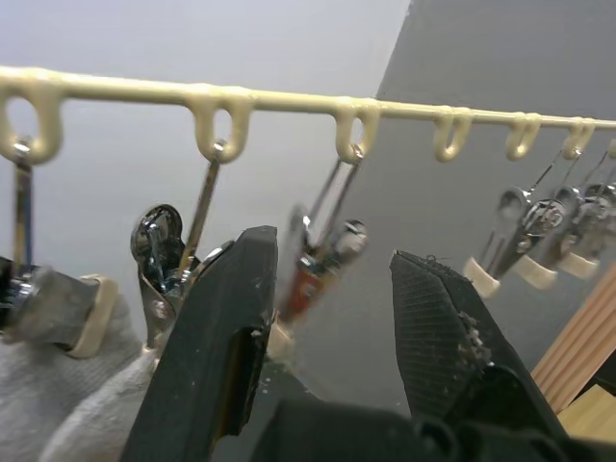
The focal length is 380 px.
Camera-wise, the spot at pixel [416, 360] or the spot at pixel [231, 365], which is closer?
The spot at pixel [231, 365]

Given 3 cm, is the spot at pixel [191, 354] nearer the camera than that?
No

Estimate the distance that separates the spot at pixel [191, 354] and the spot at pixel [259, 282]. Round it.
2 cm

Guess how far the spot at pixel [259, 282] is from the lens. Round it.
7 cm

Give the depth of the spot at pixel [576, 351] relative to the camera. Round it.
47 cm

